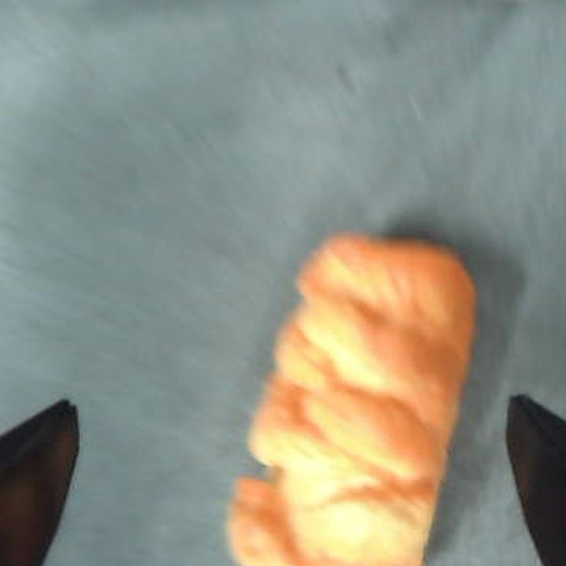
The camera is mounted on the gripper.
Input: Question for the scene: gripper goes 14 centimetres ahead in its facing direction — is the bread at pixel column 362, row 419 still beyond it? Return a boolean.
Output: false
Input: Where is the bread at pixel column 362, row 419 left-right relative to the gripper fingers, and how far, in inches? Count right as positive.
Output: 0.8
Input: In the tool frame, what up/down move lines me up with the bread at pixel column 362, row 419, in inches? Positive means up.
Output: -1.7
